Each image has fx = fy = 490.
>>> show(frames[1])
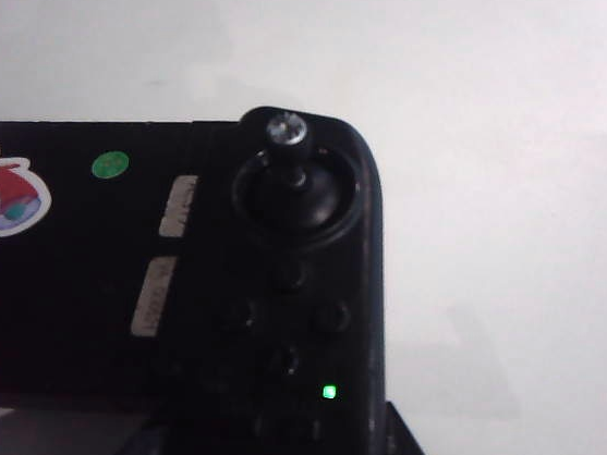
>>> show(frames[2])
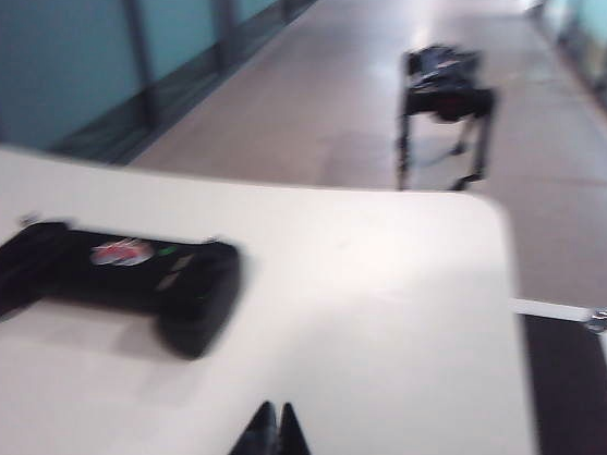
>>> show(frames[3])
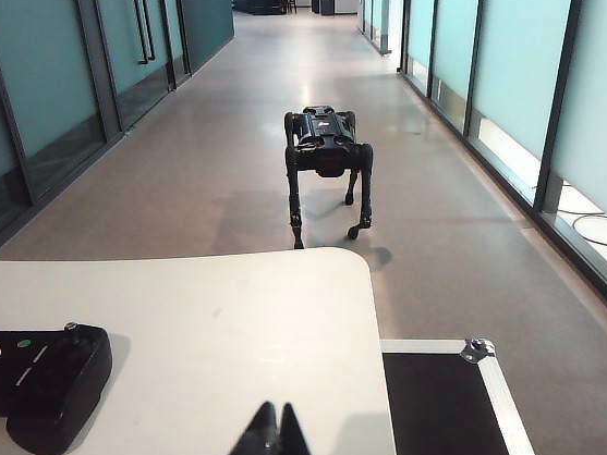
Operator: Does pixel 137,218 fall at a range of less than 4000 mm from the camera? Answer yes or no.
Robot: yes
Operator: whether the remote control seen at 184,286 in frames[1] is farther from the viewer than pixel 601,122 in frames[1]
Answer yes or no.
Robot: no
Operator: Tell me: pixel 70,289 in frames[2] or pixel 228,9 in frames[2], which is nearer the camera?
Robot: pixel 70,289 in frames[2]
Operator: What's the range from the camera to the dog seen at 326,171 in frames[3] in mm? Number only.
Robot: 1782
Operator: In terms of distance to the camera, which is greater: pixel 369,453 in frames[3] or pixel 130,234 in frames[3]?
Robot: pixel 130,234 in frames[3]
